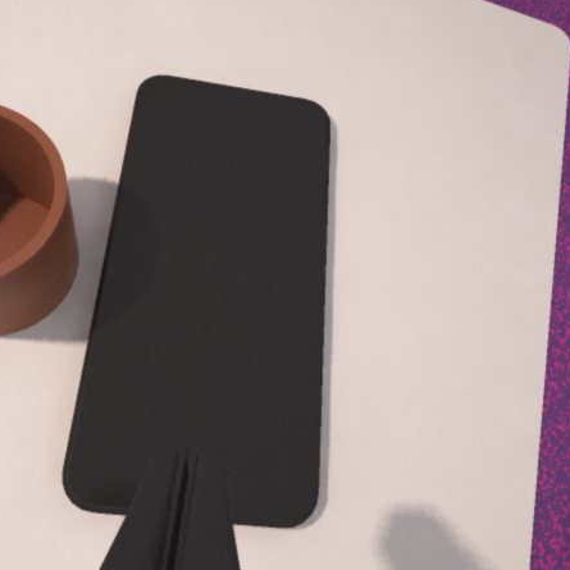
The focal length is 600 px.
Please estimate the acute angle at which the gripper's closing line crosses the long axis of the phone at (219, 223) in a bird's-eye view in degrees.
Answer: Around 85°
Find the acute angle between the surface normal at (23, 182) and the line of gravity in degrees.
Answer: Around 88°
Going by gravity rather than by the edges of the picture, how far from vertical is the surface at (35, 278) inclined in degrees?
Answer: Around 2°
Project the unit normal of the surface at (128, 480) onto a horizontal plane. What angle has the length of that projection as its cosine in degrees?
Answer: Around 90°
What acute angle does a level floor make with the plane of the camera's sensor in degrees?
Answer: Around 24°
